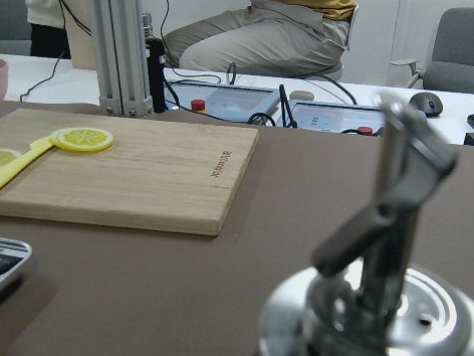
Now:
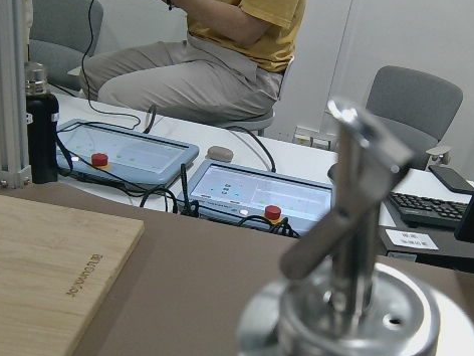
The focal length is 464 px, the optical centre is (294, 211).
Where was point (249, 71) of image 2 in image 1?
[315, 22]
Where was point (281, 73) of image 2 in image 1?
[347, 21]
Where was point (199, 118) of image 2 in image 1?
[274, 74]
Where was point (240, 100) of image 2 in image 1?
[310, 52]
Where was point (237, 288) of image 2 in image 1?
[353, 173]
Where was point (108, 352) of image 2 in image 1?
[255, 216]
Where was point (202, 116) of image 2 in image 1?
[276, 72]
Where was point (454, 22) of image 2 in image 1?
out of view
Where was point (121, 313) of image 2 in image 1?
[257, 192]
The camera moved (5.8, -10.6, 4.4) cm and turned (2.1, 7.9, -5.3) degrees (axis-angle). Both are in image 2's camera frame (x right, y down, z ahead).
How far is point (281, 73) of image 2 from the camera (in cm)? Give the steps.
Match in image 1: (347, 21)
Lens distortion: small
Corrected for the turn = (347, 21) rotated by (-2.1, -7.9, 5.3) degrees = (299, 45)
Parallax in y = 45 - 73 = -28 px
Pixels from centre = 45 - 211 = -166 px
Depth = (focal length * move down - pixels from centre * move ahead) / parallax = (464 * (-10.6) - (-166) * 4.4) / (-28) = (-4918.4 - (-730.4)) / (-28) = -4188 / (-28) = 149.6 cm
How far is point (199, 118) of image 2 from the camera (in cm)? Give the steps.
Match in image 1: (274, 74)
Lens distortion: small
Corrected for the turn = (274, 74) rotated by (-2.1, -7.9, 5.3) degrees = (222, 86)
Parallax in y = 86 - 118 = -32 px
Pixels from centre = 86 - 211 = -125 px
Depth = (focal length * move down - pixels from centre * move ahead) / parallax = (464 * (-10.6) - (-125) * 4.4) / (-32) = (-4918.4 - (-550)) / (-32) = -4368.4 / (-32) = 136.5 cm
